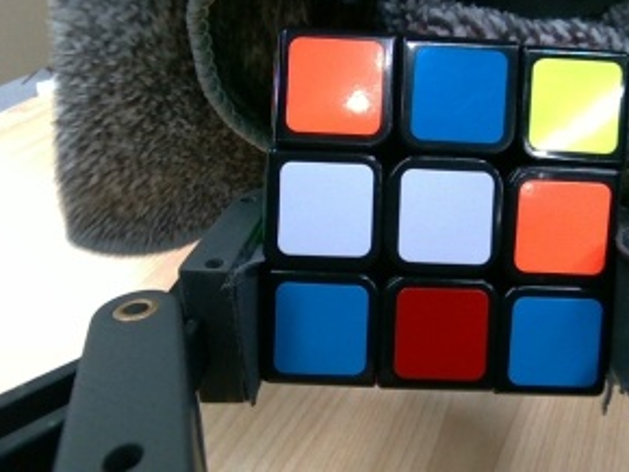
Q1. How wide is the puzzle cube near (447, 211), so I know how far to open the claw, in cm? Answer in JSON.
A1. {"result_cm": 6.0}

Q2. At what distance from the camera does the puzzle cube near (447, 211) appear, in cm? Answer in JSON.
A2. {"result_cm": 8.2}

